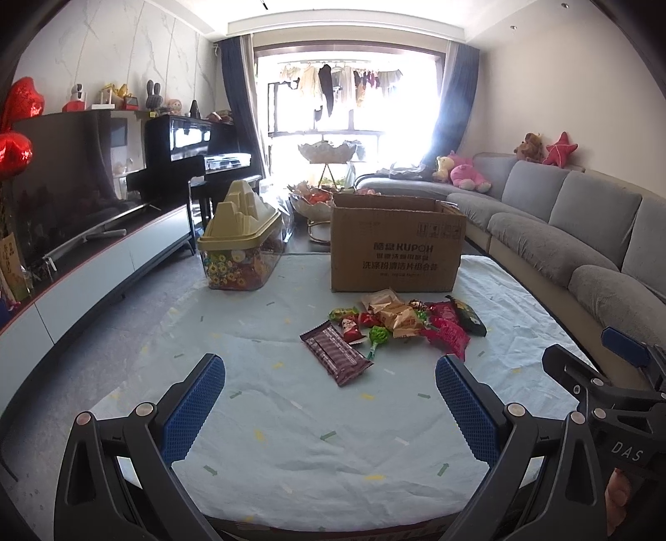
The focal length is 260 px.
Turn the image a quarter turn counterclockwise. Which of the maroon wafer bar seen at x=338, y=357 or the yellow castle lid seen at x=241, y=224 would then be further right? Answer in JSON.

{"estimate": "the maroon wafer bar"}

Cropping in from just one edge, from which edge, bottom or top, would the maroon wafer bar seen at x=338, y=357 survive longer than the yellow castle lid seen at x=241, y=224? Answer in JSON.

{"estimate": "top"}

